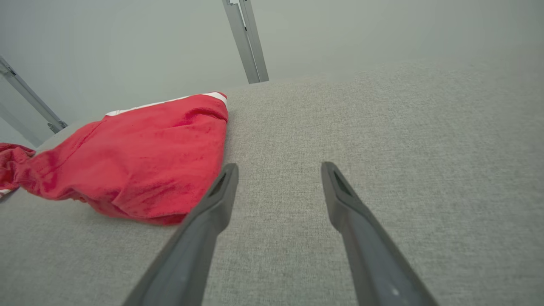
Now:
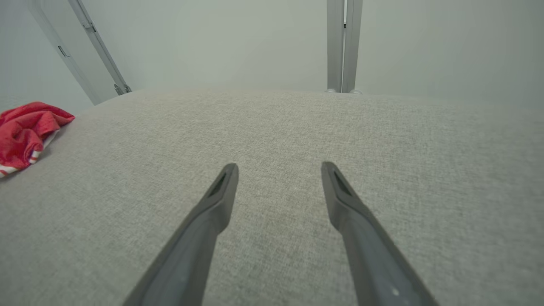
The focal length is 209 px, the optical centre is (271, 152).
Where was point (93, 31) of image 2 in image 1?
[13, 75]
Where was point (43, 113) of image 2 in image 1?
[11, 150]
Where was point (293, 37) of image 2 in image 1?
[209, 46]
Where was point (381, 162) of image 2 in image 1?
[253, 112]
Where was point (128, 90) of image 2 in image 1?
[64, 125]
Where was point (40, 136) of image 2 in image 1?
[17, 166]
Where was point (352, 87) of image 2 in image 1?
[267, 79]
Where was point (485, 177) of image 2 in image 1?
[297, 105]
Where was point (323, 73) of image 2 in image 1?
[241, 70]
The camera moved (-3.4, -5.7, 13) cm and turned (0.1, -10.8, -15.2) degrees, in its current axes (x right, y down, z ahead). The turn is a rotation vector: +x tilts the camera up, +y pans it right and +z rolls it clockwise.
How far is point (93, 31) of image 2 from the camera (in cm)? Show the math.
Same point in image 1: (13, 75)
Lens distortion: too large to triangulate
Depth: about 86.2 cm
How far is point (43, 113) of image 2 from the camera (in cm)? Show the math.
Same point in image 1: (11, 150)
Lens distortion: too large to triangulate
Depth: about 28.4 cm
